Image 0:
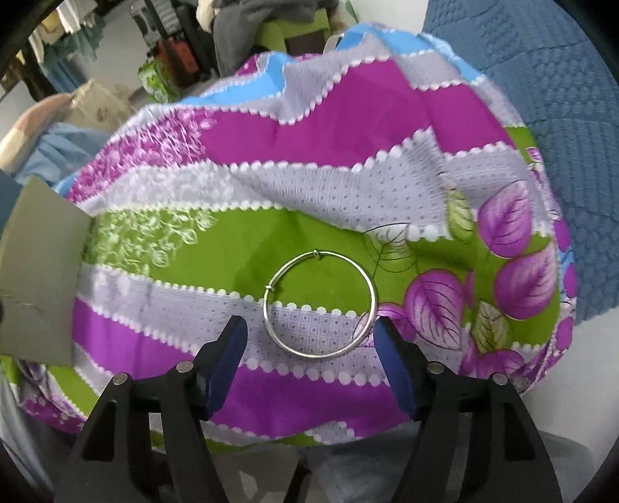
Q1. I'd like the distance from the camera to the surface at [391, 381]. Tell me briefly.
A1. Roughly 84 millimetres from the viewpoint.

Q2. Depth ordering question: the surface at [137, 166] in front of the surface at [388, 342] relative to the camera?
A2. no

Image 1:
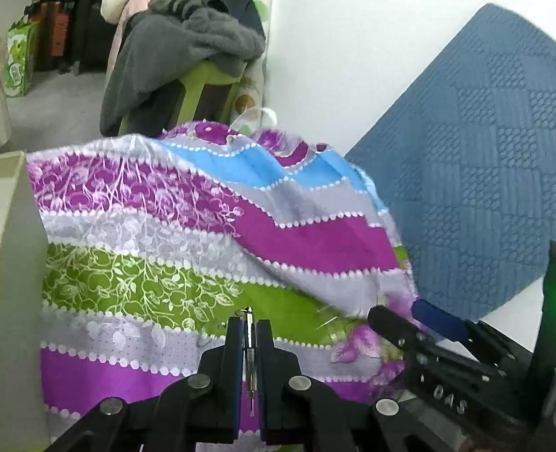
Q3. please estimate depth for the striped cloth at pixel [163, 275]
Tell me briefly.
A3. Roughly 238 millimetres from the viewpoint.

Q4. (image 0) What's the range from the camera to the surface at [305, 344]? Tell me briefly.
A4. Somewhere near 126 millimetres.

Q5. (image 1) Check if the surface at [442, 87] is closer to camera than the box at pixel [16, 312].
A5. no

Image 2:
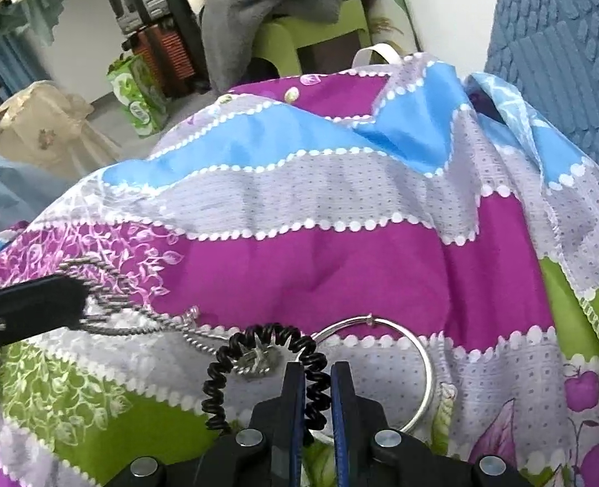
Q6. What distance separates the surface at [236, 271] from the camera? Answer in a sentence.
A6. That's 195 millimetres.

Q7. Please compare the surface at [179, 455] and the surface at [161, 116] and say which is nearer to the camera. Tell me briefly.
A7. The surface at [179, 455], by the look of it.

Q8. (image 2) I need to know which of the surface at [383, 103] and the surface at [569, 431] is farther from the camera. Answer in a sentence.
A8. The surface at [383, 103] is farther.

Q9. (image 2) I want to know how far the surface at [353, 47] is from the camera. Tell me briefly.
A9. Approximately 599 millimetres.

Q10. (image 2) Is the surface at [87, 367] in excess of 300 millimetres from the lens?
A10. no

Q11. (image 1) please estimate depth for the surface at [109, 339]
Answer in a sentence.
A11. It's 173 millimetres away.

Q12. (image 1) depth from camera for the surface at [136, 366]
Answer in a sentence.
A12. I'd say 172 millimetres.

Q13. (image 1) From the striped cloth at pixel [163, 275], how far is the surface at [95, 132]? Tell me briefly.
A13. Close to 975 millimetres.

